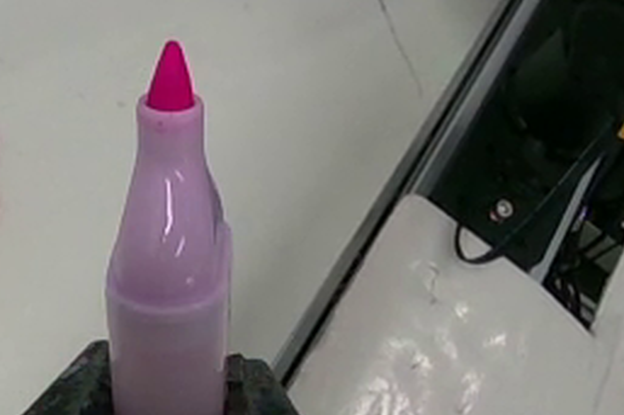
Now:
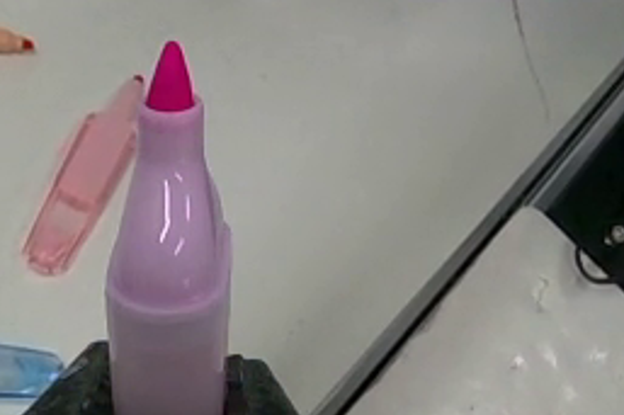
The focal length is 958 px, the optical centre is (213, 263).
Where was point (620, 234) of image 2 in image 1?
[505, 208]
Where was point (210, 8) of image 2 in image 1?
[53, 41]
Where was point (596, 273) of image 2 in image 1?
[484, 251]
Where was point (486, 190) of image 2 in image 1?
[366, 184]
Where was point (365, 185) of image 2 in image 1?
[240, 203]
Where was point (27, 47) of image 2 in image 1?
out of view
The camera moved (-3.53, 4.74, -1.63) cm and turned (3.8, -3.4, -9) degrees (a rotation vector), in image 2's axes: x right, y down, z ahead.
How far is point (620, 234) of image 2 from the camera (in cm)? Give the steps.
Same point in image 1: (505, 208)
Lens distortion: small
With the camera's turn undone = (505, 208) rotated by (-3.8, 3.4, 9) degrees = (568, 323)
Parallax in y = 323 - 234 = 89 px
Pixels from centre = 323 - 263 = 60 px
Depth = (focal length * move down - pixels from centre * move ahead) / parallax = (958 * 4.74 - 60 * (-1.63)) / 89 = (4540.92 - (-97.8)) / 89 = 4638.72 / 89 = 52.1 cm
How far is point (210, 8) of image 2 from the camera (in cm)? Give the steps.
Same point in image 1: (53, 41)
Lens distortion: small
With the camera's turn undone = (53, 41) rotated by (-3.8, 3.4, 9) degrees = (143, 91)
Parallax in y = 91 - 8 = 83 px
Pixels from centre = 91 - 263 = -172 px
Depth = (focal length * move down - pixels from centre * move ahead) / parallax = (958 * 4.74 - (-172) * (-1.63)) / 83 = (4540.92 - 280.36) / 83 = 4260.56 / 83 = 51.3 cm
